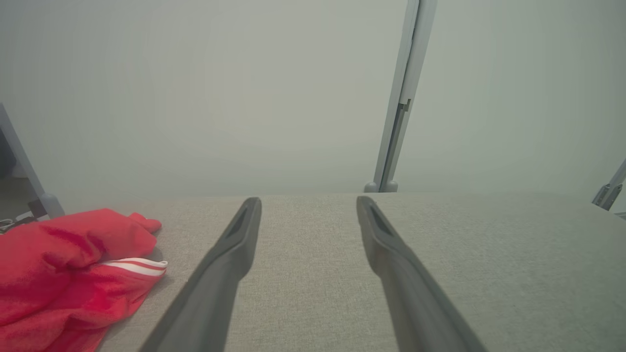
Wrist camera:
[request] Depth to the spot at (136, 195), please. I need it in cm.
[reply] 67.0
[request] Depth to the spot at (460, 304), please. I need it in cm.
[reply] 25.1
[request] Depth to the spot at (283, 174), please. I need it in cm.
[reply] 72.0
